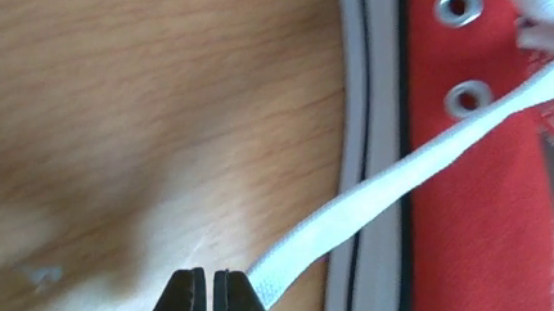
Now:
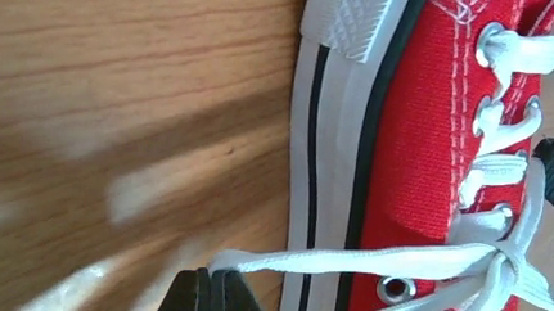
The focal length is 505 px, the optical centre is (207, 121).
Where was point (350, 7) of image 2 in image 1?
out of view
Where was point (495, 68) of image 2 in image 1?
out of view
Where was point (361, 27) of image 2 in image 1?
out of view
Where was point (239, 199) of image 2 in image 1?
out of view
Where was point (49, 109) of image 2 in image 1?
out of view
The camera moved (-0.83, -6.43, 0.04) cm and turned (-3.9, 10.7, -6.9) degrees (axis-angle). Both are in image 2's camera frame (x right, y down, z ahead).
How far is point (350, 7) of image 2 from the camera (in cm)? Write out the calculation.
Same point in image 1: out of view, so can't triangulate
Depth by eye ≈ 11.5 cm
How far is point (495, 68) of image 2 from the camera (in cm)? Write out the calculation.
Same point in image 1: out of view, so can't triangulate
Depth by eye ≈ 11.0 cm
